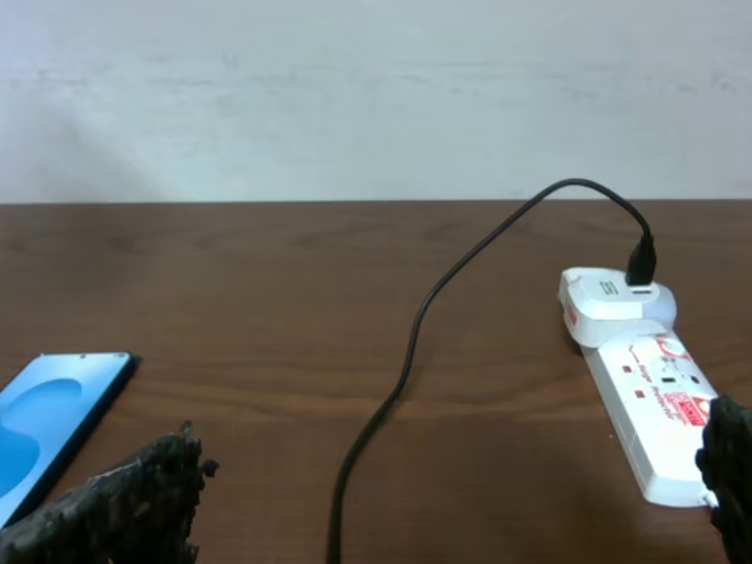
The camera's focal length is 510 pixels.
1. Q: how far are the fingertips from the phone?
31.4 cm
